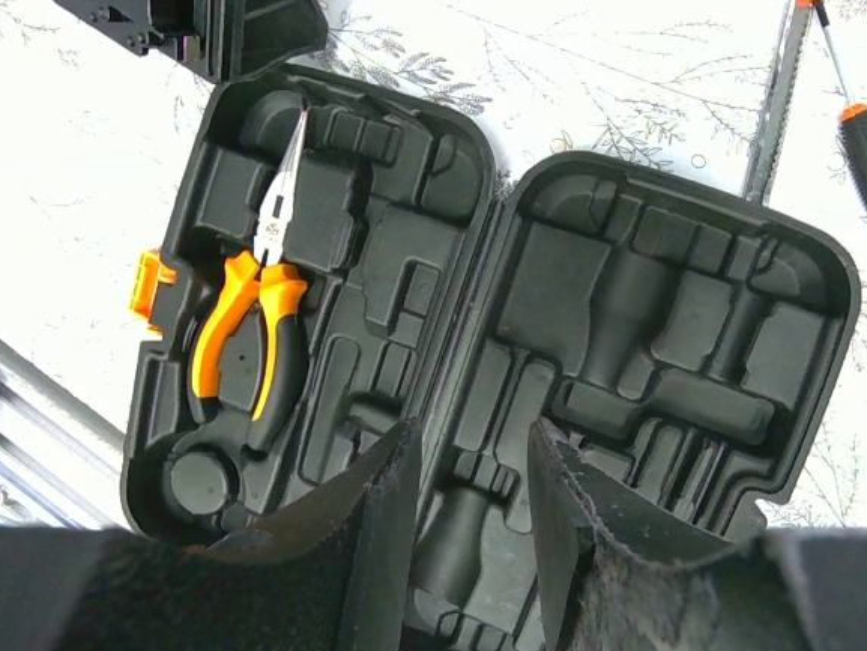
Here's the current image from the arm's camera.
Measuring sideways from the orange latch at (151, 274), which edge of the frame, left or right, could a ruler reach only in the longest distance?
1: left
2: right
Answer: 2
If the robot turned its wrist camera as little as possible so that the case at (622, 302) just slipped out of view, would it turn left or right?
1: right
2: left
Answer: 2
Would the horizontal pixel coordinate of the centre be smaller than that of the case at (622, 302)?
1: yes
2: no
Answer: 1
